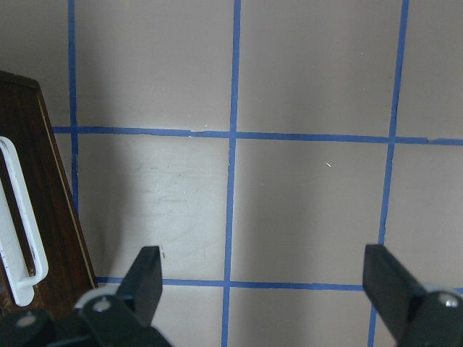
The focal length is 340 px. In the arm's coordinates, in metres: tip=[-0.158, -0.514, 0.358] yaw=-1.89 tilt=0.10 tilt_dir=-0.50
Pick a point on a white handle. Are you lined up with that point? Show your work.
White handle: at (22, 283)
Spot straight below the gripper: (246, 172)
Offset right in the image ≈ -0.241 m
Offset up in the image ≈ -0.096 m
Image right, in the arm's axes = (cos(yaw), sin(yaw)) = (cos(-1.89), sin(-1.89)) = (-0.314, -0.949)
Image up, in the arm's axes = (-sin(yaw), cos(yaw)) = (0.949, -0.314)
Move = offset right × image right + offset up × image up = -0.241 × (-0.314, -0.949) + (-0.096) × (0.949, -0.314) = (-0.015, 0.259) m
Goal = tip + move = (-0.158, -0.514) + (-0.015, 0.259) = (-0.173, -0.255) m
Length of the move = √((-0.015)² + 0.259²) = 0.259 m
Lined up (within 0.02 m)? 0.259 ≥ 0.02, so no
